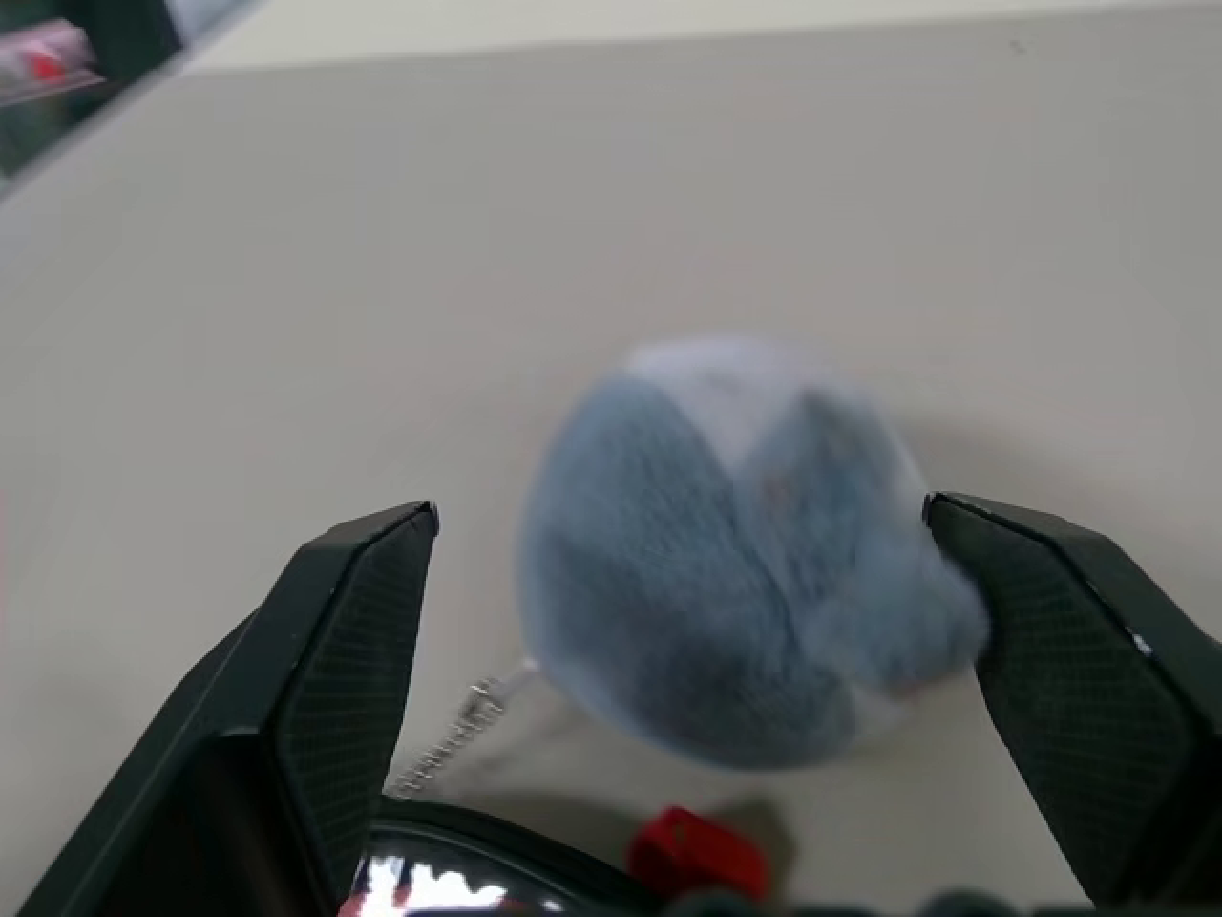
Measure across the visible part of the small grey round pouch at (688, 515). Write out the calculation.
Actual span ≈ 6.0 cm
Opposite edges: (598, 386), (850, 746)
Span in pixels = √((850 − 598)² + (746 − 386)²) = 439 px
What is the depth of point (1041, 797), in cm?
8.0
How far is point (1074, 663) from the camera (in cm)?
7.4
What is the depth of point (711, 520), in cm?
9.6
